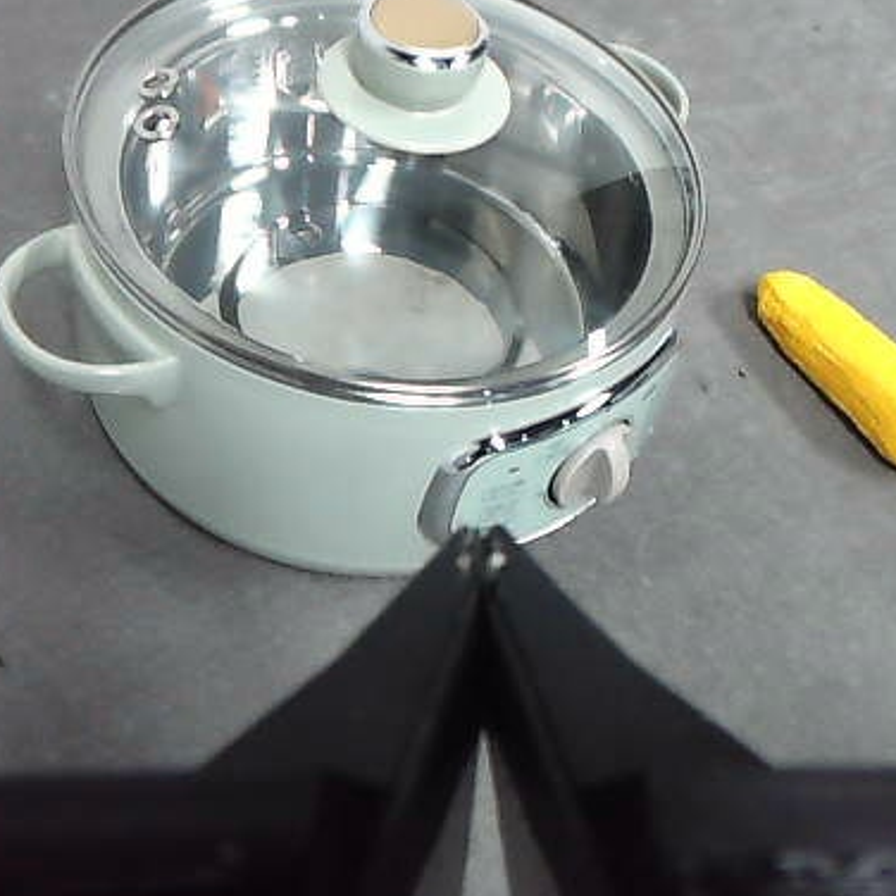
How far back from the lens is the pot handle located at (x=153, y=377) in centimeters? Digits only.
35.1
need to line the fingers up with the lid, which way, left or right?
left
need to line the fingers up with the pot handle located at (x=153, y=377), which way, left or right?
left
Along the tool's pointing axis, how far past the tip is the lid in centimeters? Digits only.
39.4
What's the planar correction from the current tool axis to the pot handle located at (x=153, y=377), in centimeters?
10.6 to the left, then 6.1 down
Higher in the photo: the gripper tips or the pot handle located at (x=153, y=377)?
the pot handle located at (x=153, y=377)
